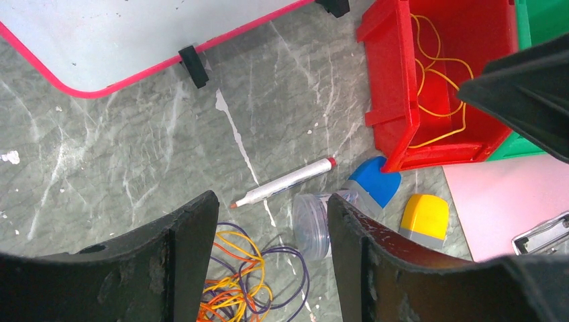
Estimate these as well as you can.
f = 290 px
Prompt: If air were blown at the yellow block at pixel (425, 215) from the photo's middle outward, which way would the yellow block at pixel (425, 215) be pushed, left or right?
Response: right

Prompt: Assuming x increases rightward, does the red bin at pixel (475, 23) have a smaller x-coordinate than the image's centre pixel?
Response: no

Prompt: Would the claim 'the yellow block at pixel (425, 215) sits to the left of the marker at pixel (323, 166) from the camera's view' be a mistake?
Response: yes

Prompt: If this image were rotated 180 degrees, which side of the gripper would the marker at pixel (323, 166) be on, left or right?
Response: left

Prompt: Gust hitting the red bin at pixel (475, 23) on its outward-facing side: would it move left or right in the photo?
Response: left

